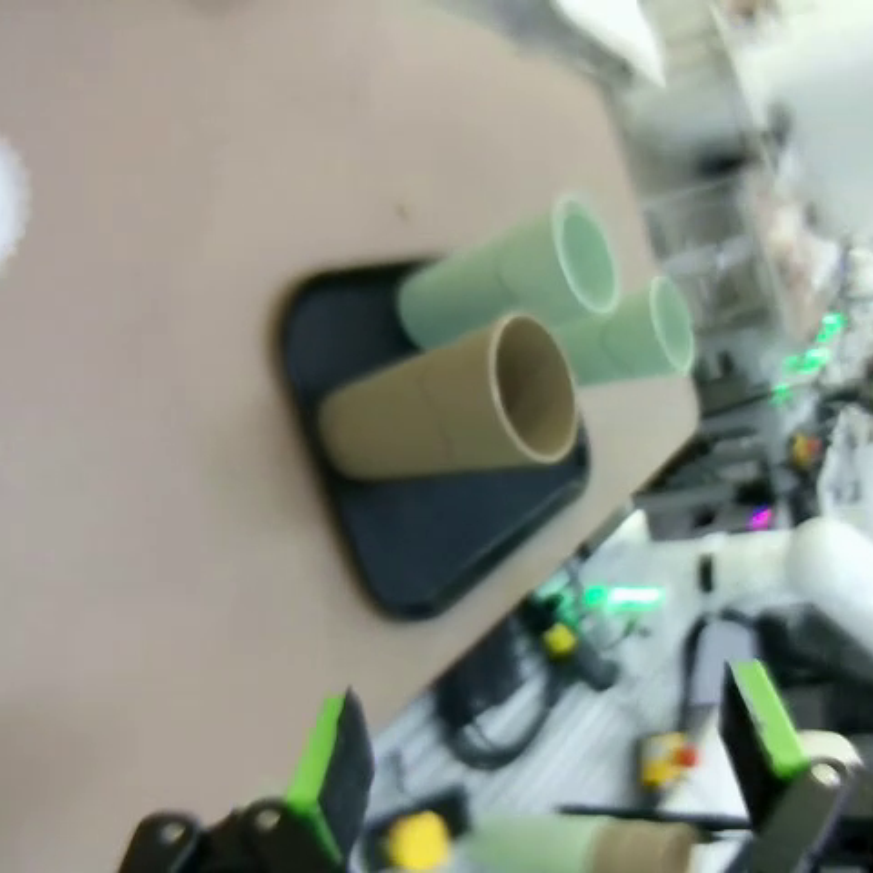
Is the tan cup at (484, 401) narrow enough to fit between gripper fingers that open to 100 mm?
yes
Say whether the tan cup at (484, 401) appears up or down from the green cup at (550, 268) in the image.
down
